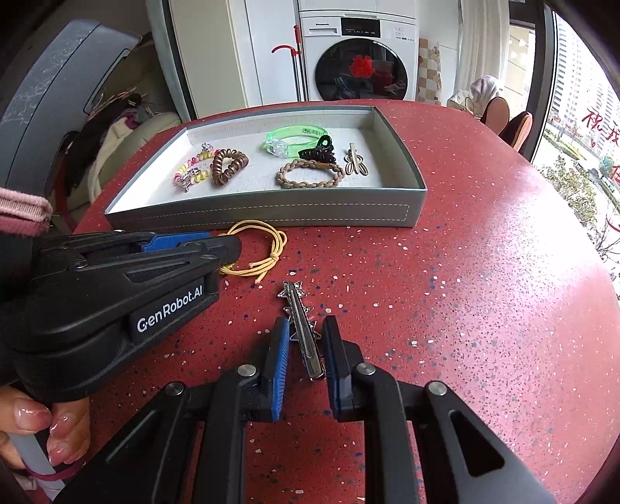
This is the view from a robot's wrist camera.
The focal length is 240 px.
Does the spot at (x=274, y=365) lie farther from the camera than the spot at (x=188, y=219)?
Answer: no
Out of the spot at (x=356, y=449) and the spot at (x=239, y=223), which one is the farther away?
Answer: the spot at (x=239, y=223)
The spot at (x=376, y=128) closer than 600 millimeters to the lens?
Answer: yes
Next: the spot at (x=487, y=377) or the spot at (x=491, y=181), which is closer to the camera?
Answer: the spot at (x=487, y=377)
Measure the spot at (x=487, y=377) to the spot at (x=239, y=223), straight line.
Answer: 201 millimeters
